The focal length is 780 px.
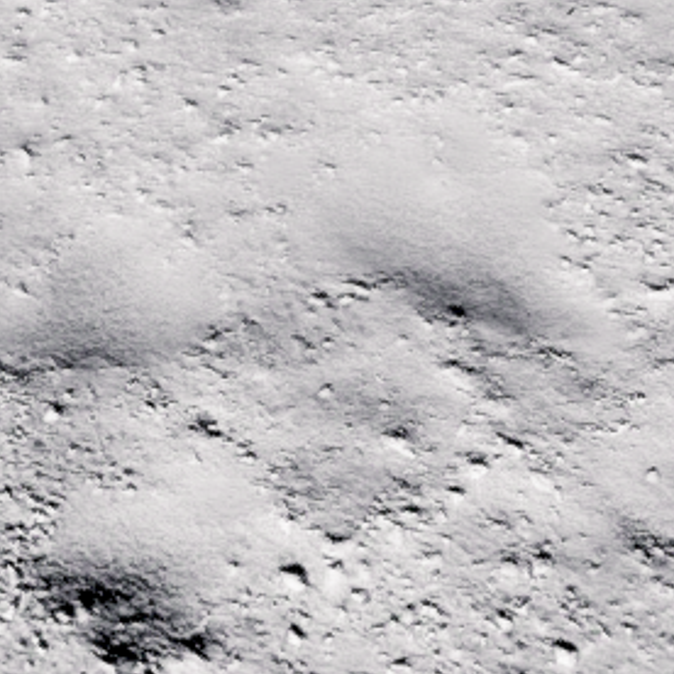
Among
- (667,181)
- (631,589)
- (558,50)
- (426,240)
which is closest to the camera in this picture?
(631,589)

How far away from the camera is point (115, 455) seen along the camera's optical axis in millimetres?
3067

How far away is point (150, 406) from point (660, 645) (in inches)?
81.9

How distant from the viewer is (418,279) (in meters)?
3.67

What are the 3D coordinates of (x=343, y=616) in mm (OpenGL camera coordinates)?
(17, -965, -2705)

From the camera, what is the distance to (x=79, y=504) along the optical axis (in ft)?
9.63

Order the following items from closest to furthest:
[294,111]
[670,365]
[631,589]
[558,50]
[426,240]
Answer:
[631,589] → [670,365] → [426,240] → [294,111] → [558,50]

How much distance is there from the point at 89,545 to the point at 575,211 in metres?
2.76

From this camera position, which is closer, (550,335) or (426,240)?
(550,335)

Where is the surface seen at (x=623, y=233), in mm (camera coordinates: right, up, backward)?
(1407, 512, -3883)

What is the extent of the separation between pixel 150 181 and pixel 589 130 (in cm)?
240

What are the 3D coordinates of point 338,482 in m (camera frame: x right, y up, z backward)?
(0.00, -0.56, -3.02)

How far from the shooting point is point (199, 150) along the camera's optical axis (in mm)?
4217

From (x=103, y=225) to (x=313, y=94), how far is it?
4.92 ft

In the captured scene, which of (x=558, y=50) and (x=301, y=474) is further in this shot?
(x=558, y=50)

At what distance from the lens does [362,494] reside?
299cm

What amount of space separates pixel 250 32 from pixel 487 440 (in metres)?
3.15

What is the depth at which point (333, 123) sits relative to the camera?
437 centimetres

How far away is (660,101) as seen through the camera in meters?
4.49

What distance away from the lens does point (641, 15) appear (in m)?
5.03

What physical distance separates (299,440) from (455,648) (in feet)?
3.17

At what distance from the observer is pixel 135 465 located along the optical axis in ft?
9.98
